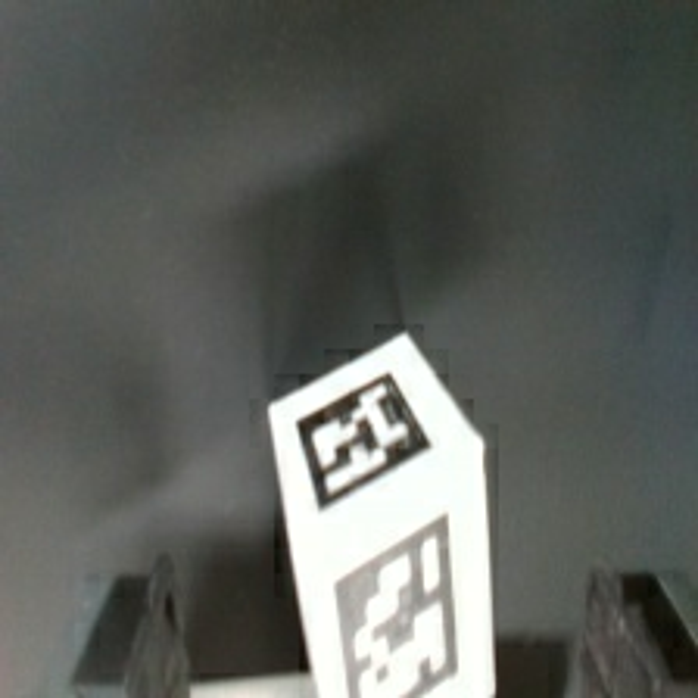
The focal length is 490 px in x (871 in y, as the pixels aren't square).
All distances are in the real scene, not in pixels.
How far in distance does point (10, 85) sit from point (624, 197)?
12.4 centimetres

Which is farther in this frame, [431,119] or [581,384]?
[581,384]

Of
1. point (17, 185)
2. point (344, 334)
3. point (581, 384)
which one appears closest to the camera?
point (17, 185)

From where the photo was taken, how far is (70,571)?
9.2 cm

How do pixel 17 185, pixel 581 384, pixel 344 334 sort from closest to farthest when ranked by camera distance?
pixel 17 185 < pixel 344 334 < pixel 581 384

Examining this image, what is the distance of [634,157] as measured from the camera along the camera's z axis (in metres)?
0.116

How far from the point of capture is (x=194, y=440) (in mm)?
95

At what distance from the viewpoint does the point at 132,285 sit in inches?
3.39

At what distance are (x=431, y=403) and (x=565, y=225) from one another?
0.046 m

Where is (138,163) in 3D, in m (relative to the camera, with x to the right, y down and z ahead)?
(-0.036, -0.017, 0.083)

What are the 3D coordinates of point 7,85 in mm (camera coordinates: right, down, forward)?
(-53, -22, 75)

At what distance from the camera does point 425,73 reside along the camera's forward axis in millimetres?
96

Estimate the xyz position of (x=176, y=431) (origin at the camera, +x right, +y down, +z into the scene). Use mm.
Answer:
(-34, 9, 93)

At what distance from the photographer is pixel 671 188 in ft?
0.397

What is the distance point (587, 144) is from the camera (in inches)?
4.36

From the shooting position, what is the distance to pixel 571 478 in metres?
0.129

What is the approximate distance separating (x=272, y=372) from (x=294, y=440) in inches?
0.40

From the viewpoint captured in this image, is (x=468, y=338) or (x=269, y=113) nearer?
(x=269, y=113)

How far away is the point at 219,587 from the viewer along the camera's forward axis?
0.334ft

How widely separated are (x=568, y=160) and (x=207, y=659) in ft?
0.326

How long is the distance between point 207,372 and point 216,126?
26mm

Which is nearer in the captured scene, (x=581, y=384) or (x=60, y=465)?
(x=60, y=465)
